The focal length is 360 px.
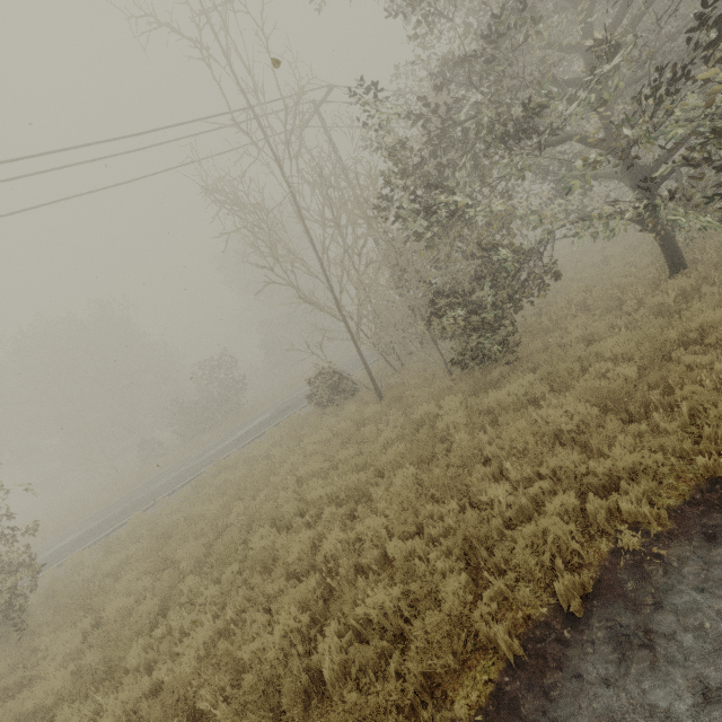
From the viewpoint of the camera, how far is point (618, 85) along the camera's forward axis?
639 centimetres

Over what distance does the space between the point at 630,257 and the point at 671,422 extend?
11.5m

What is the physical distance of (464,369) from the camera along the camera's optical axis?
35.8ft

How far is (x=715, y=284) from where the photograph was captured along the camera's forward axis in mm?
8570

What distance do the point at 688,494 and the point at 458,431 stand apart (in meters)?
4.12

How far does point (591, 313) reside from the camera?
10875 mm

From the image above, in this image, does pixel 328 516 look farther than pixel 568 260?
No

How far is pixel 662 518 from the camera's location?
406 cm

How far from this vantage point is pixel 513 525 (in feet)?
16.7

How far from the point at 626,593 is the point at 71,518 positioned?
29.6m

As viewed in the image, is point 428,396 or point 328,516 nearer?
point 328,516

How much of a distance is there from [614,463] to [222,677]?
18.6 feet

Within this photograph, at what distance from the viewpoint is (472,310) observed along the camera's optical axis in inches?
364

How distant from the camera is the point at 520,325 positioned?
41.0ft

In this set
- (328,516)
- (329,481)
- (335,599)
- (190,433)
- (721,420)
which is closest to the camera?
(721,420)

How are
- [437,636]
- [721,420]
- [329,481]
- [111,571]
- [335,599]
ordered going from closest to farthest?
1. [437,636]
2. [721,420]
3. [335,599]
4. [329,481]
5. [111,571]

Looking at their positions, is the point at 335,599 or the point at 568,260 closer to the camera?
the point at 335,599

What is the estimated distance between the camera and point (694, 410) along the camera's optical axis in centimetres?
524

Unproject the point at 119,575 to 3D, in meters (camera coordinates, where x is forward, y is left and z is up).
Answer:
(9.72, 6.51, -5.79)

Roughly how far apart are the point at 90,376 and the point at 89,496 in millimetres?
10327

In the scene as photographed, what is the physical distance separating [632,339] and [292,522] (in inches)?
311

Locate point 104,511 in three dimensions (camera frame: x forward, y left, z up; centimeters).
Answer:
(1869, 1329, -780)
